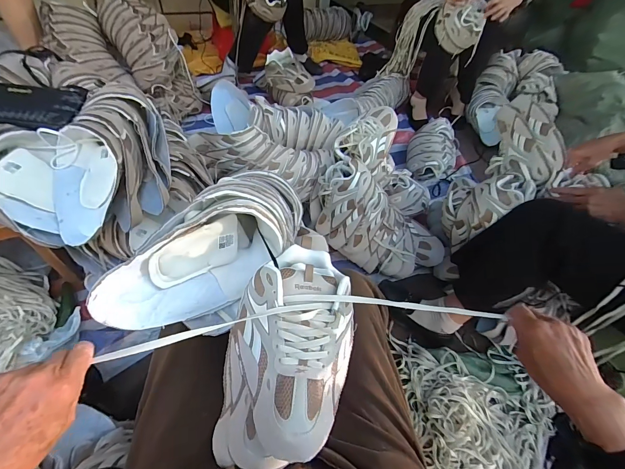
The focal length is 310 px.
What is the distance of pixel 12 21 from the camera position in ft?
3.465

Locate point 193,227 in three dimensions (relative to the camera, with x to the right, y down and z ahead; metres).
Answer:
(-0.155, -0.009, 0.405)

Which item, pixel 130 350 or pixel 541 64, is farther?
pixel 541 64

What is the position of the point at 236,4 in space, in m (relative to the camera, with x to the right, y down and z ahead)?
(-0.329, -0.996, 1.348)

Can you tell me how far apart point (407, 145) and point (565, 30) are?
1.135 m

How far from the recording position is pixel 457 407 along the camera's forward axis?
0.735m

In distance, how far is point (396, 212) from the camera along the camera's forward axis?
0.987 meters

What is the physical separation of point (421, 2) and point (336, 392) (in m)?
1.448

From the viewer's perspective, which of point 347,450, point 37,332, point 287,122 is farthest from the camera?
point 287,122

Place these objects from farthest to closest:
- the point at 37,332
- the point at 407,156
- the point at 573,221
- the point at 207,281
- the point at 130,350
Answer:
the point at 407,156 > the point at 37,332 > the point at 573,221 > the point at 207,281 > the point at 130,350

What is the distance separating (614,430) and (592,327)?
54.5 centimetres

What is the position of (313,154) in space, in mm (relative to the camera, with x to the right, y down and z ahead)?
(2, -245, 960)

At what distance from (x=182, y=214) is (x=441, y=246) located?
77.7 centimetres

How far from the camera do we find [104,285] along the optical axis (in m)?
0.348

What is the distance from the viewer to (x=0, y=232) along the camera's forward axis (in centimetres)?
67.9

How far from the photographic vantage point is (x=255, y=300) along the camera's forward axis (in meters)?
0.402

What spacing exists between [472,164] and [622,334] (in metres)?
0.880

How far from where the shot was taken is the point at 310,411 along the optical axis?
0.348 m

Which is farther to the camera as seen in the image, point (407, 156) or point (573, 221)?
point (407, 156)

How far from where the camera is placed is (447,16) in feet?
3.691

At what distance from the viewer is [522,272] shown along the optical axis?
771mm

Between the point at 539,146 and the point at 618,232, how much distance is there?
252 mm

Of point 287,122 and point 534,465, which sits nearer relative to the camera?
point 534,465
